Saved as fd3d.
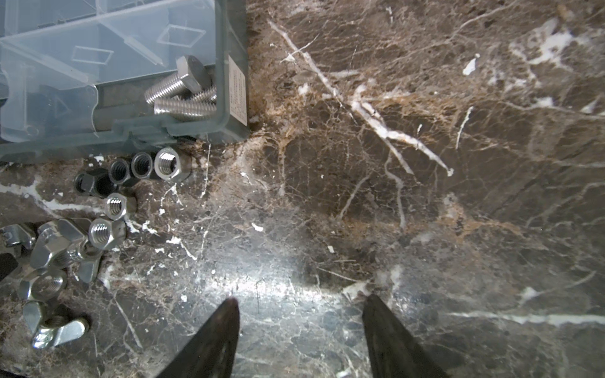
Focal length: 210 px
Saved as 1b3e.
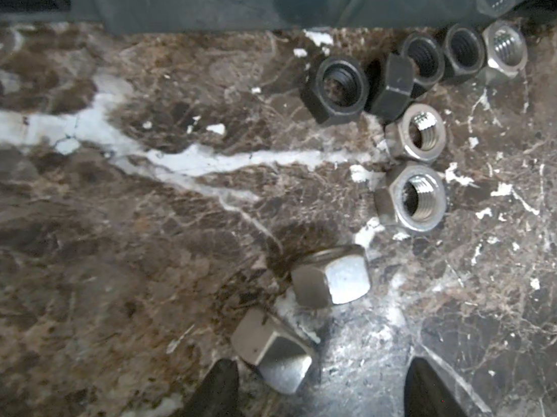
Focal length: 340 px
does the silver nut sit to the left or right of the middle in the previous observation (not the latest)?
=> Left.
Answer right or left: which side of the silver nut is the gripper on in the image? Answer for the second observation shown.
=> Left.
